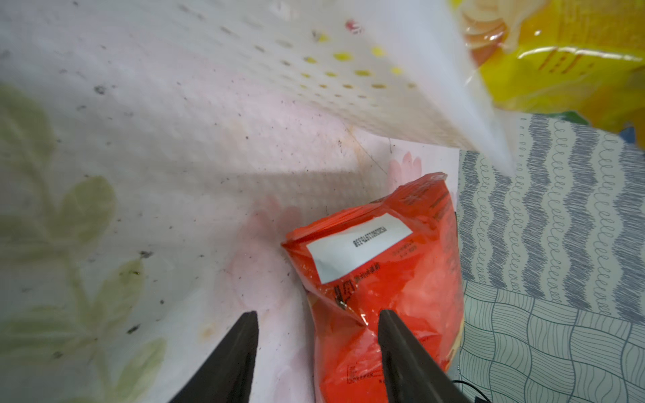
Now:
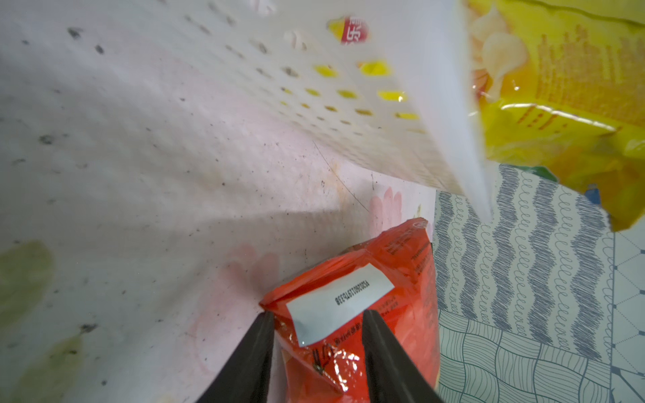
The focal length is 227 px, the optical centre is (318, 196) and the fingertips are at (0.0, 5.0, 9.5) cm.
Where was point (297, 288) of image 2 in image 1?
[316, 231]
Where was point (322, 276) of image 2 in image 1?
[340, 223]
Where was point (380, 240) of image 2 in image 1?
[397, 194]
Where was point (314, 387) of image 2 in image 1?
[338, 323]
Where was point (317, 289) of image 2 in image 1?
[336, 234]
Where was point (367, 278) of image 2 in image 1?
[384, 224]
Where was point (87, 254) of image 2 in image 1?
[140, 191]
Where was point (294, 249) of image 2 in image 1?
[315, 205]
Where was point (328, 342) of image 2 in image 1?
[348, 279]
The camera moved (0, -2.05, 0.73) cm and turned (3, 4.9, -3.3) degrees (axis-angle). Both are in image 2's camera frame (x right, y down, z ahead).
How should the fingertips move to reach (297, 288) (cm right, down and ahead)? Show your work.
Same point in image 1: (316, 231)
Lens distortion: small
Without the rotation = (316, 231) rotated by (-3, -4.9, 3.3) degrees = (294, 243)
Shift in y = 243 - 288 = -45 px
Pixels from centre = 243 - 196 = 47 px
Depth = (focal length × move down - pixels from centre × move ahead) / shift = (227 × (-2.05) - 47 × 0.73) / (-45) = (-465.35 - 34.31) / (-45) = -499.66 / (-45) = 11.1 cm
Right of the camera ≈ -1.0 cm
Down from the camera ≈ 4.2 cm
From the fingertips = (right, down, depth) - fingertips = (-1.0, 4.2, 11.1) - (0.0, 5.0, 9.5) = (-1.0, -0.8, 1.6) cm
Is that point where the fingertips would close? no
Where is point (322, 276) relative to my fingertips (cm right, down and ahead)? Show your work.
Same point in image 1: (340, 223)
Lens distortion: small
Without the rotation = (340, 223) rotated by (-3, -4.9, 3.3) degrees = (319, 236)
Shift in y = 236 - 276 = -40 px
Pixels from centre = 236 - 196 = 40 px
Depth = (focal length × move down - pixels from centre × move ahead) / shift = (227 × (-2.05) - 40 × 0.73) / (-40) = (-465.35 - 29.2) / (-40) = -494.55 / (-40) = 12.4 cm
Right of the camera ≈ 0.2 cm
Down from the camera ≈ 4.1 cm
From the fingertips = (right, down, depth) - fingertips = (0.2, 4.1, 12.4) - (0.0, 5.0, 9.5) = (0.2, -0.9, 2.9) cm
Is that point where the fingertips would close? no
